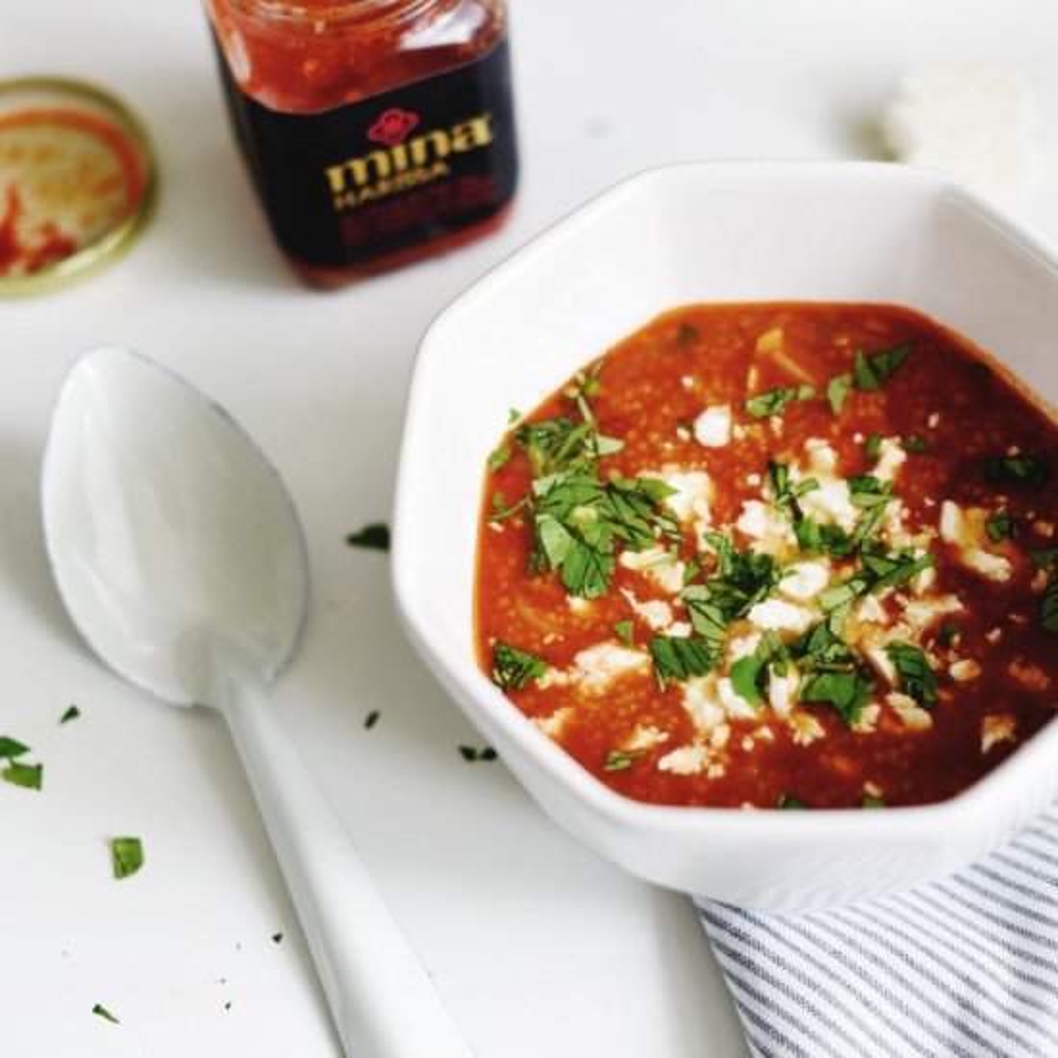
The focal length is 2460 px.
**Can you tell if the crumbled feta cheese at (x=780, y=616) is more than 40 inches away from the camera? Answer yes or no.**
no

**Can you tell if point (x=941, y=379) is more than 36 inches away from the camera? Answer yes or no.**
no

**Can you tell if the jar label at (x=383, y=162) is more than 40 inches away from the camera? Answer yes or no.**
no

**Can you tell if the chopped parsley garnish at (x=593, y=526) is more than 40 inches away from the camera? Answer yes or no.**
no

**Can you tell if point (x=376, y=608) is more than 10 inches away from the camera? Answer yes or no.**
yes

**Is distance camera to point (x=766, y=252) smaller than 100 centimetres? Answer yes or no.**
yes

